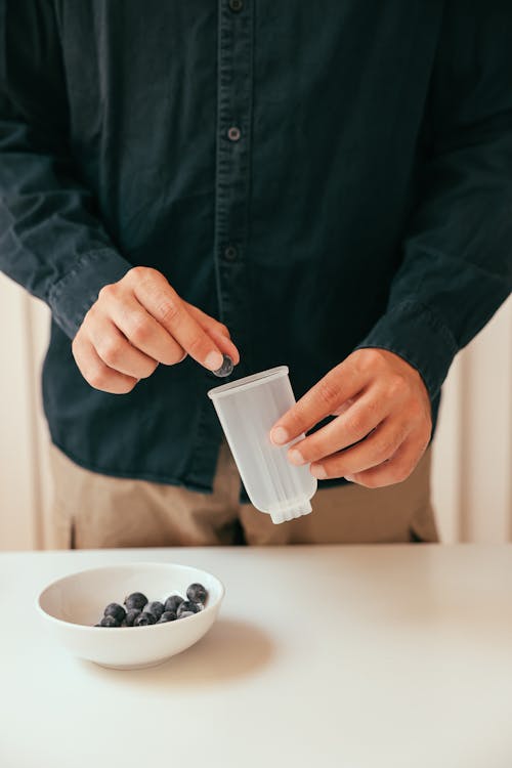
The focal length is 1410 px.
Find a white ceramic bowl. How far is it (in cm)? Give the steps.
Location: (125, 642)
Endpoints: (43, 615), (219, 607)
Size in pixels = √((219 − 43)² + (615 − 607)²) = 176 px
Actual size ≈ 14.2 cm
Distance from the camera = focal length × actual size / size in pixels = 1410 × 14.2 / 176 = 113.8 cm
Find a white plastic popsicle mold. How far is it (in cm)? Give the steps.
Location: (257, 448)
Endpoints: (245, 378), (288, 519)
Size in pixels = √((288 − 245)² + (519 − 378)²) = 147 px
Actual size ≈ 11.7 cm
Distance from the camera = focal length × actual size / size in pixels = 1410 × 11.7 / 147 = 112.2 cm
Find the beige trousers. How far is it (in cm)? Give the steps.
Location: (225, 516)
Endpoints: (53, 510), (431, 513)
Size in pixels = √((431 − 53)² + (513 − 510)²) = 378 px
Actual size ≈ 37.6 cm
Distance from the camera = focal length × actual size / size in pixels = 1410 × 37.6 / 378 = 140.3 cm
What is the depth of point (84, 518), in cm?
142.0
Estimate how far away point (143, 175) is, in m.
1.312
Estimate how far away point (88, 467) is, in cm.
138.3
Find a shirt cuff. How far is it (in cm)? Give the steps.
Location: (416, 341)
Endpoints: (384, 314), (449, 369)
Size in pixels = √((449 − 384)² + (369 − 314)²) = 85 px
Actual size ≈ 7.2 cm
Distance from the camera = focal length × actual size / size in pixels = 1410 × 7.2 / 85 = 119.4 cm
